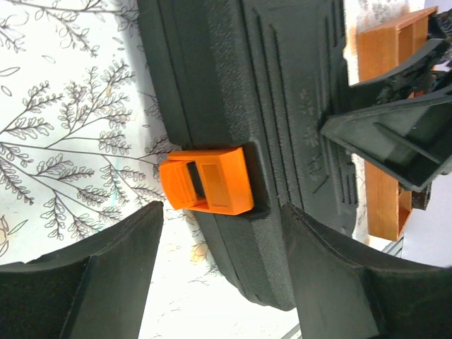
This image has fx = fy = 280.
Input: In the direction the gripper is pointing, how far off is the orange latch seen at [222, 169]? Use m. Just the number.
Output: 0.009
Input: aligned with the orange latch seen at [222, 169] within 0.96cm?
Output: no
